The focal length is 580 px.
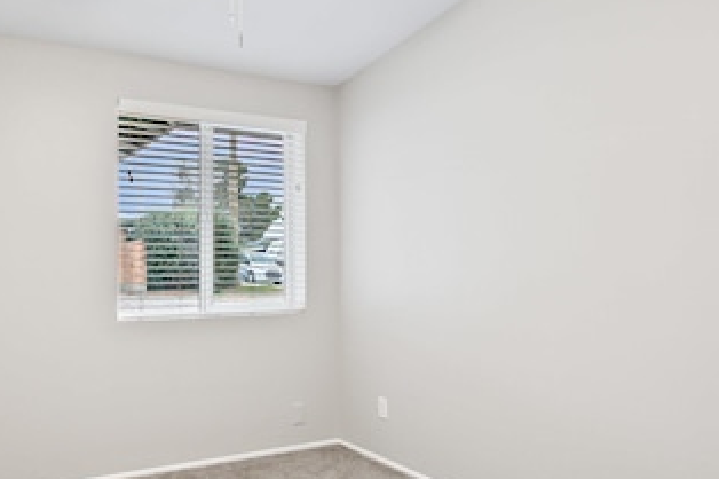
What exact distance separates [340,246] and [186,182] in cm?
118

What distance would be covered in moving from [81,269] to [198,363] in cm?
93

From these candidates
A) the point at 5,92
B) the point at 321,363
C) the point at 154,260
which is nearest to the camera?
the point at 5,92

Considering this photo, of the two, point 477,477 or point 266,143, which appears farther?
point 266,143

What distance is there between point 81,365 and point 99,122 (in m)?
1.40

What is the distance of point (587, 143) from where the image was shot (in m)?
2.83

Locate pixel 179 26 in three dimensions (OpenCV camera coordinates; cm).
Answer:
(-98, -114, 308)

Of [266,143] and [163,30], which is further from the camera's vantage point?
[266,143]

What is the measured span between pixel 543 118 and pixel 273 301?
1.91 meters

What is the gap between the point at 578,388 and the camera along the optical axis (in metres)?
2.81

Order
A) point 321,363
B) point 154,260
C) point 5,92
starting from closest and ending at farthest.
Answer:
1. point 5,92
2. point 154,260
3. point 321,363

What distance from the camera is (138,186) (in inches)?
130

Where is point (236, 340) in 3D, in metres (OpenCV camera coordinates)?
(-0.81, 0.65, 3.65)

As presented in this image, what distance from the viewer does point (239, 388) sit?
362 cm

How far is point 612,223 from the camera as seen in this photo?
273cm

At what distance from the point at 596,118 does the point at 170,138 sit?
2.21 metres

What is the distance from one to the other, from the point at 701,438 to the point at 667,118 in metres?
1.19

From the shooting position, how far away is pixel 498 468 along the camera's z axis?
3092 mm

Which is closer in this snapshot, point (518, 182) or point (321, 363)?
point (518, 182)

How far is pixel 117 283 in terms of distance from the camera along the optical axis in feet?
10.4

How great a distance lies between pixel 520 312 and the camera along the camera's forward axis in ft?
10.00

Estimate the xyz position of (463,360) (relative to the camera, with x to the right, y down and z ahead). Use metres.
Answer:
(0.51, 0.66, 3.30)

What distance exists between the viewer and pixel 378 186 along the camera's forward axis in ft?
12.7
